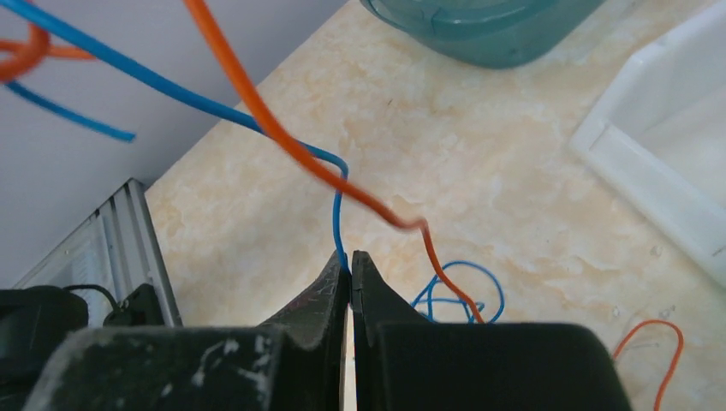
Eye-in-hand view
Q1. How distant is pixel (269,46) from pixel (656,298)? Give it in cm. A rough figure will do. Leave out the unit.
A1. 54

Q2. How distant is pixel (71,106) from pixel (651,262)? Give it in cm. A rough figure will do. Leave out the unit.
A2. 62

Q3. How distant is pixel (198,133) from pixel (35,211)? Give it in cm. A rough figure will do. Leave out the unit.
A3. 24

Q4. please estimate depth for pixel (656,298)
Give it in cm. A rough figure will do. Leave out the unit.
A4. 22

Q5. Estimate how far from the lens pixel (198,133) is. Give it in cm. A rough figure will do. Leave out the unit.
A5. 57

Q6. Pixel (71,106) — depth? Give it in cm. A rough figure will do. Leave out the unit.
A6. 46

